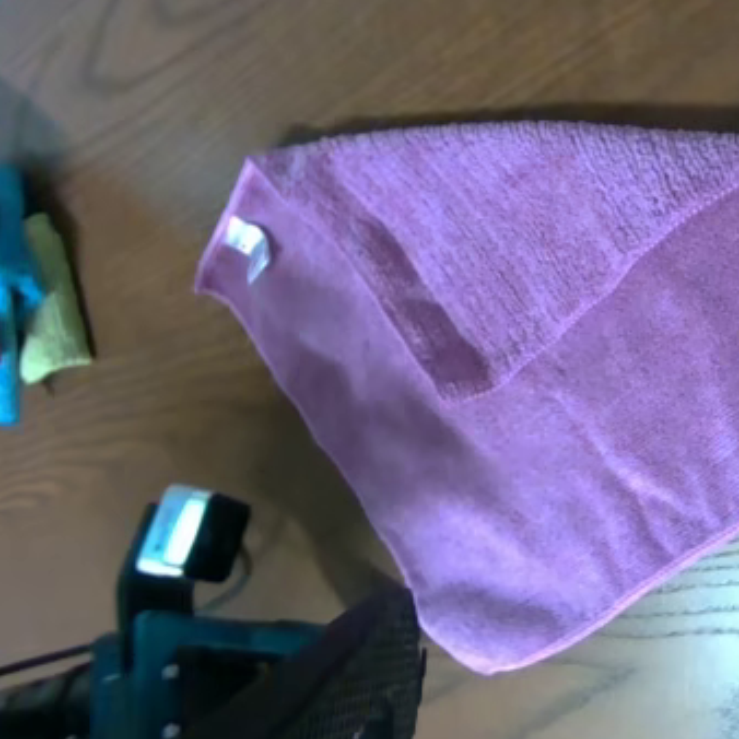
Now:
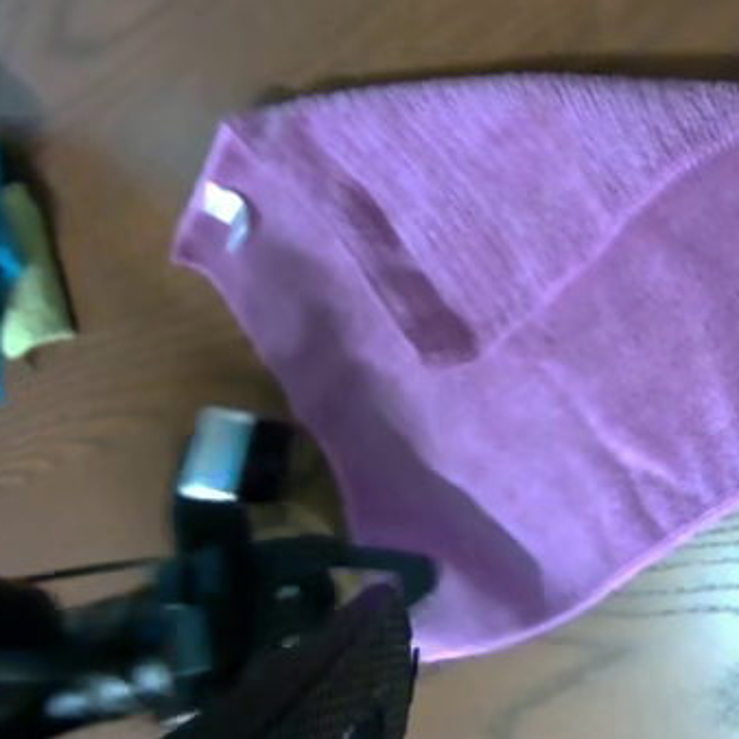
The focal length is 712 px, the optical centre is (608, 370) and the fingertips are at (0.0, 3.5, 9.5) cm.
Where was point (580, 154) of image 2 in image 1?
[593, 197]
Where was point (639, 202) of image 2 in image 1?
[649, 243]
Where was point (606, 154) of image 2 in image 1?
[618, 197]
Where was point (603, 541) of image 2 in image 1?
[612, 565]
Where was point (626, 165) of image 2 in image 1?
[636, 208]
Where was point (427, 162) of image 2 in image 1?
[445, 201]
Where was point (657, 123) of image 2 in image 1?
[666, 170]
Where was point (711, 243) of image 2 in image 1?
[717, 282]
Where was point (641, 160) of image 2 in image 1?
[651, 205]
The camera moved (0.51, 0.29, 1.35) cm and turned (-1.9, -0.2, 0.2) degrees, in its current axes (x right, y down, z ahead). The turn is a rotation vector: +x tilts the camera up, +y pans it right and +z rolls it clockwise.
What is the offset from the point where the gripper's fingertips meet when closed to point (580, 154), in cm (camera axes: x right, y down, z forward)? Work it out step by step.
In image 1: (593, 197)
Lens distortion: small
With the camera's turn undone = (593, 197) rotated by (1.9, 0.2, -0.2) degrees = (595, 172)
Shift in y = 172 - 154 = 18 px
Pixels from centre = 172 - 370 = -198 px
Depth = (focal length * move down - pixels from centre * move ahead) / shift = (712 * 0.29 - (-198) * 1.35) / 18 = (206.48 - (-267.3)) / 18 = 473.78 / 18 = 26.3 cm
Right of the camera = (x - centre x) * depth / focal length = (580 - 608) * 26.3 / 712 = -1.0 cm
Down from the camera = (y - centre y) * depth / focal length = (154 - 370) * 26.3 / 712 = -8.0 cm
From the fingertips = (right, down, depth) - fingertips = (-1.0, -8.0, 26.3) - (0.0, 3.5, 9.5) = (-1.0, -11.5, 16.8) cm
Would the fingertips close on that exact spot? no
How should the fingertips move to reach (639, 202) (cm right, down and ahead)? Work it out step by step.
In image 1: (649, 243)
Lens distortion: small
With the camera's turn undone = (649, 243) rotated by (1.9, 0.2, -0.2) degrees = (651, 218)
Shift in y = 218 - 202 = 16 px
Pixels from centre = 218 - 370 = -152 px
Depth = (focal length * move down - pixels from centre * move ahead) / shift = (712 * 0.29 - (-152) * 1.35) / 16 = (206.48 - (-205.2)) / 16 = 411.68 / 16 = 25.7 cm
Right of the camera = (x - centre x) * depth / focal length = (639 - 608) * 25.7 / 712 = 1.1 cm
Down from the camera = (y - centre y) * depth / focal length = (202 - 370) * 25.7 / 712 = -6.1 cm
From the fingertips = (right, down, depth) - fingertips = (1.1, -6.1, 25.7) - (0.0, 3.5, 9.5) = (1.1, -9.6, 16.2) cm
Would the fingertips close on that exact spot? no
